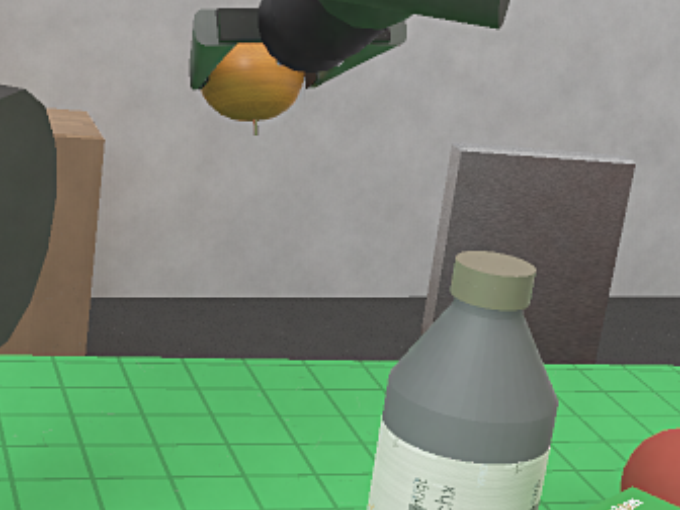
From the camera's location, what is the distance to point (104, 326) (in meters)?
2.838

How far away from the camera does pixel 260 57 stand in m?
0.921

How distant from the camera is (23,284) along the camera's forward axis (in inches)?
19.35

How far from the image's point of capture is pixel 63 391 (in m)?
0.790

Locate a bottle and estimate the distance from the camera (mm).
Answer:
(458,438), 523 mm

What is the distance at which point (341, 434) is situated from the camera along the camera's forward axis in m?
0.783

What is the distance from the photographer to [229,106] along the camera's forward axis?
0.935 m

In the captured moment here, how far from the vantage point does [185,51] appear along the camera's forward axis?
2902 millimetres

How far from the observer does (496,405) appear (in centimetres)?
52.2
